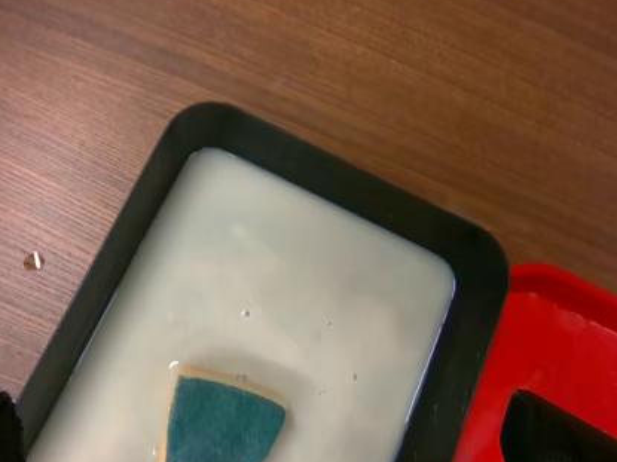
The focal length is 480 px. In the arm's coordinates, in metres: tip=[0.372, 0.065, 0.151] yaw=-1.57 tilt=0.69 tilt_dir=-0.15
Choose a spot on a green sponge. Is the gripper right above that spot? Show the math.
Green sponge: pixel (226, 415)
Going straight down, the gripper lands at: (223, 380)
Offset right in the picture: about 0.002 m
Offset up in the picture: about -0.017 m
Picture right, in the arm's axes = (cos(yaw), sin(yaw)) = (cos(-1.57), sin(-1.57)) = (0.001, -1.000)
Picture up, in the arm's axes = (-sin(yaw), cos(yaw)) = (1.000, 0.001)
Move = offset right * picture right + offset up * picture up = 0.002 * (0.001, -1.000) + (-0.017) * (1.000, 0.001) = (-0.017, -0.002) m
New position = tip + move = (0.372, 0.065) + (-0.017, -0.002) = (0.355, 0.063) m
Distance to move = sqrt((-0.017)^2 + (-0.002)^2) = 0.017 m
Lined up (within 0.02 m)? 0.017 < 0.02, so yes
